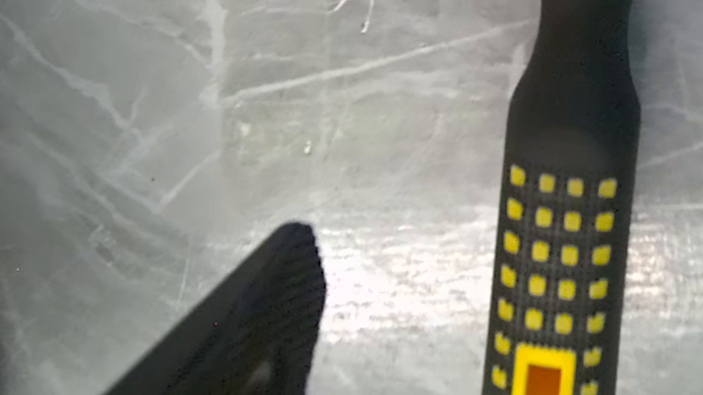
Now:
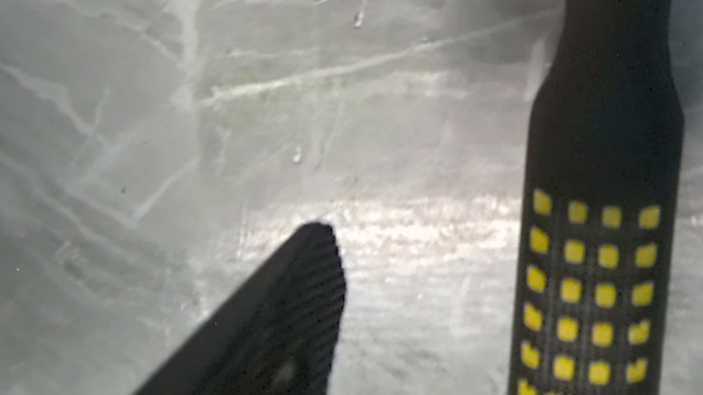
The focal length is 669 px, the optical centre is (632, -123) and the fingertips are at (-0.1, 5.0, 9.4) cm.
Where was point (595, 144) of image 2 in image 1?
[562, 127]
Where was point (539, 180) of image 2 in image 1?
[515, 158]
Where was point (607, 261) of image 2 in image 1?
[571, 225]
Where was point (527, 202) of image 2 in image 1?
[505, 181]
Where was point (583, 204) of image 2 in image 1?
[551, 177]
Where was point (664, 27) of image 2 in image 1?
[624, 32]
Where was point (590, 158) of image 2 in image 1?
[558, 139]
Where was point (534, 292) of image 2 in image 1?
[510, 253]
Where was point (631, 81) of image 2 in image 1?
[594, 76]
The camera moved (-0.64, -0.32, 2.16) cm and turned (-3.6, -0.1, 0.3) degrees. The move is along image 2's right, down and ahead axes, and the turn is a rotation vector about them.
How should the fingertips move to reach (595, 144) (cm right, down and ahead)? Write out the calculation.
Match in image 1: (562, 127)
Lens distortion: small
With the camera's turn undone = (562, 127) rotated by (3.6, 0.1, -0.3) degrees = (566, 80)
Parallax in y = 80 - 144 = -64 px
Pixels from centre = 80 - (-123) = 203 px
Depth = (focal length × move down - pixels from centre × move ahead) / parallax = (669 × (-0.32) - 203 × 2.16) / (-64) = (-214.08 - 438.48) / (-64) = -652.56 / (-64) = 10.2 cm
Right of the camera ≈ -0.6 cm
Down from the camera ≈ 3.8 cm
Offset = (right, down, depth) - fingertips = (-0.6, 3.8, 10.2) - (-0.1, 5.0, 9.4) = (-0.5, -1.2, 0.8) cm
Is that point where the fingertips would close? maybe
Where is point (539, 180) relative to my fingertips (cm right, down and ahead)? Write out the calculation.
Match in image 1: (515, 158)
Lens distortion: small
With the camera's turn undone = (515, 158) rotated by (3.6, 0.1, -0.3) degrees = (520, 110)
Parallax in y = 110 - 180 = -70 px
Pixels from centre = 110 - (-123) = 233 px
Depth = (focal length × move down - pixels from centre × move ahead) / parallax = (669 × (-0.32) - 233 × 2.16) / (-70) = (-214.08 - 503.28) / (-70) = -717.36 / (-70) = 10.2 cm
Right of the camera ≈ -1.4 cm
Down from the camera ≈ 4.3 cm
Offset = (right, down, depth) - fingertips = (-1.4, 4.3, 10.2) - (-0.1, 5.0, 9.4) = (-1.3, -0.7, 0.8) cm
Is that point where the fingertips would close? maybe
